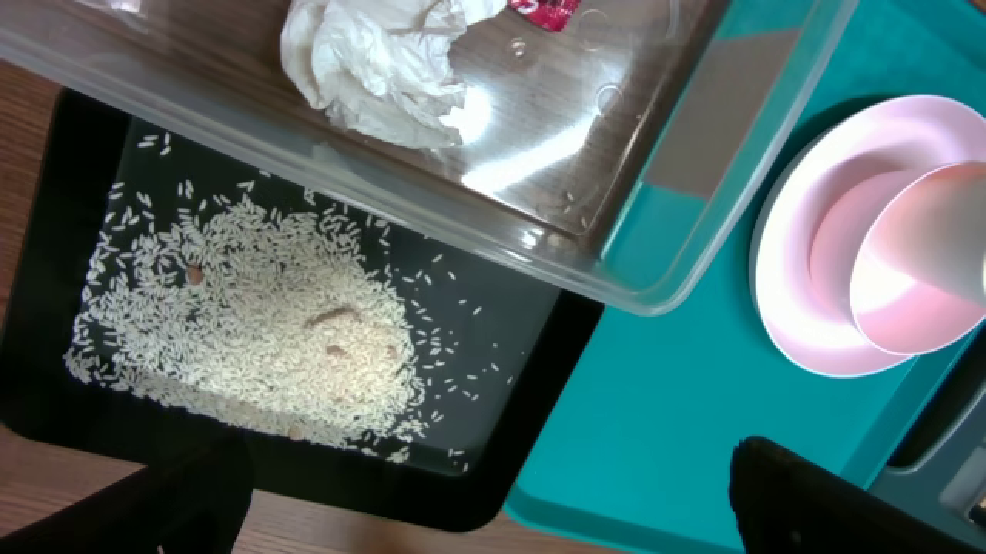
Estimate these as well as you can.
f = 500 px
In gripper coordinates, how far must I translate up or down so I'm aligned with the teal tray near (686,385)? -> The gripper's vertical error to the teal tray near (686,385), expressed in its own frame, is 150 mm down.
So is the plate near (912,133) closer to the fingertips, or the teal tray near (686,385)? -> If you compare the plate near (912,133) and the teal tray near (686,385), the one nearest the gripper jaws is the teal tray.
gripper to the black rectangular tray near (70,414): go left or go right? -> To center on the black rectangular tray near (70,414), the arm must translate left.
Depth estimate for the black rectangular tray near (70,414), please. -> In this image, the depth of the black rectangular tray near (70,414) is roughly 275 mm.
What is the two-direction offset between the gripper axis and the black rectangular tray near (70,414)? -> The alignment correction needed for the black rectangular tray near (70,414) in the gripper frame is 236 mm left and 117 mm down.
